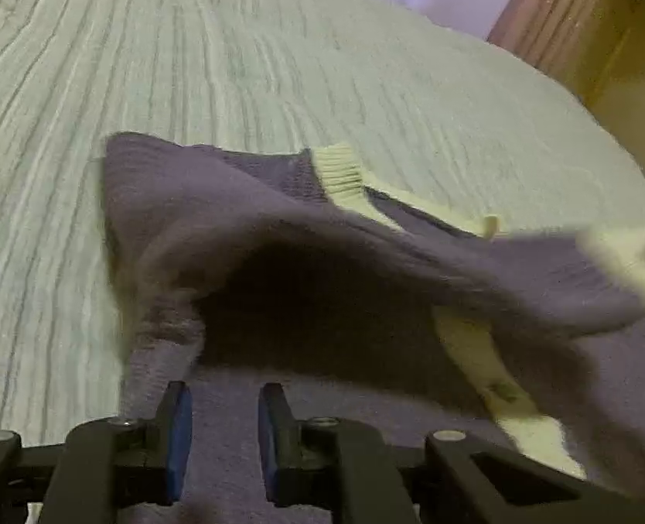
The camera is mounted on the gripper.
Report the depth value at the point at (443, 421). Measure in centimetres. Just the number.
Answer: 27.3
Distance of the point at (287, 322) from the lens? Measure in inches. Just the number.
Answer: 10.6
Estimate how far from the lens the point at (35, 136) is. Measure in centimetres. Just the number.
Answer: 31.3
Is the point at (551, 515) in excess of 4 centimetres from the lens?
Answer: Yes
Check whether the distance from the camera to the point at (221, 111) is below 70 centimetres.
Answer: Yes
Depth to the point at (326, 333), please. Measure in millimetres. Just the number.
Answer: 277
